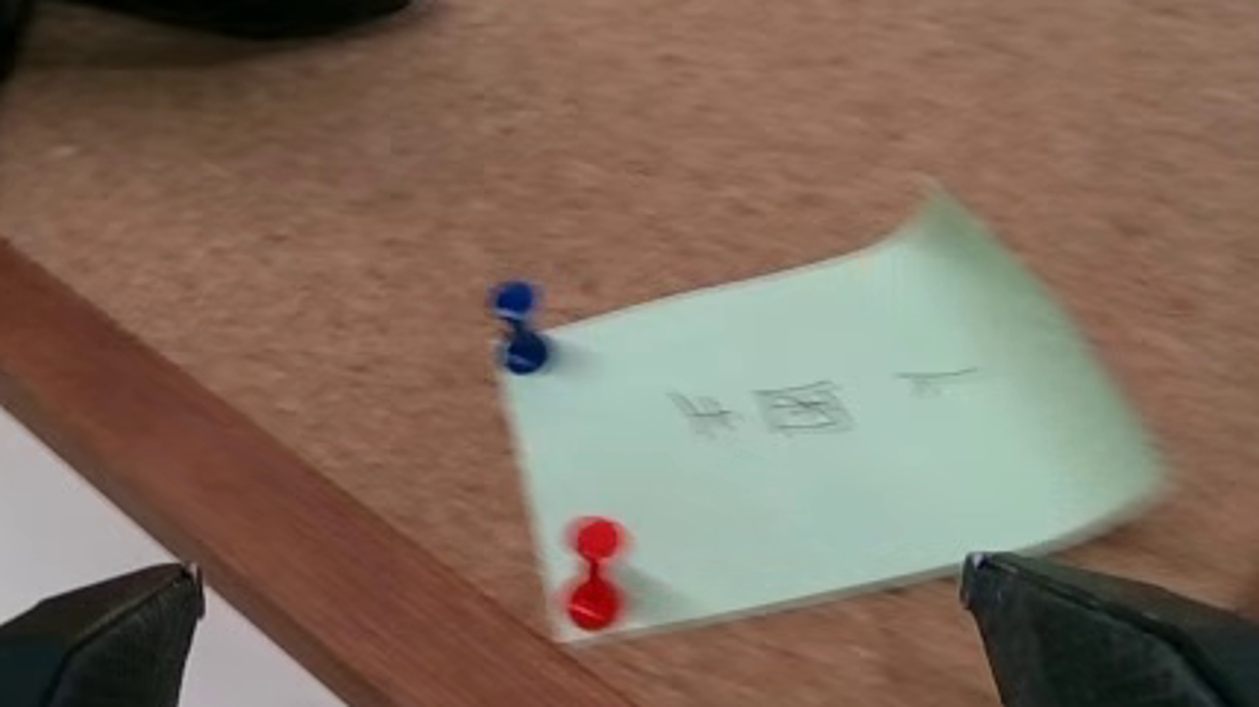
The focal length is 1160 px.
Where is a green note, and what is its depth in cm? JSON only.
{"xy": [837, 450], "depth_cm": 14.9}
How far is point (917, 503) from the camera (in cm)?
14.3
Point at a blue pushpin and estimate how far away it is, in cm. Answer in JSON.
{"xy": [520, 324], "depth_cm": 15.8}
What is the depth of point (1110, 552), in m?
0.139
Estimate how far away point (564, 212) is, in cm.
18.1
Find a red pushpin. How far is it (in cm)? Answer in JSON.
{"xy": [591, 576], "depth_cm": 13.8}
